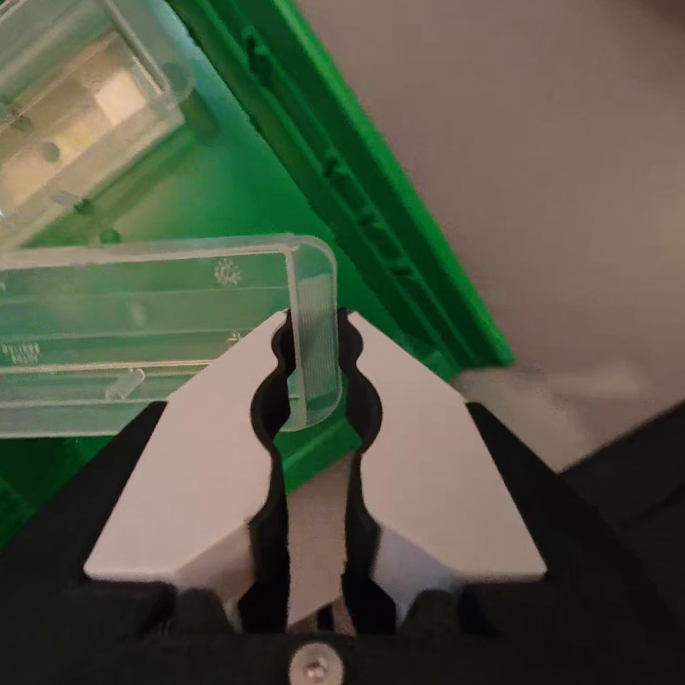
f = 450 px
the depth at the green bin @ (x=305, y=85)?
Around 14.6 cm
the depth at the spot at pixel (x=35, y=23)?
Around 18.1 cm
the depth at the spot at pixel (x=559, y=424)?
Around 27.1 cm
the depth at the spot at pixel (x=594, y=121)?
Around 24.5 cm
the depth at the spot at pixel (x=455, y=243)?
Around 24.7 cm
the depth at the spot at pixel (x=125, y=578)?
Around 6.0 cm
